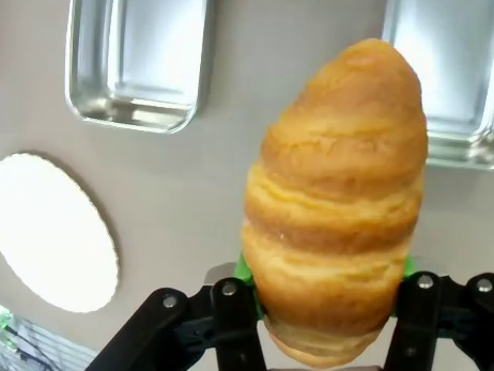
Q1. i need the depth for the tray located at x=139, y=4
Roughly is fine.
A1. ~13 inches

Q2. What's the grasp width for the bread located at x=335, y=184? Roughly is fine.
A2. ~2 inches

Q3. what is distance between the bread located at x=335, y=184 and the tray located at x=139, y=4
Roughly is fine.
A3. ~12 inches

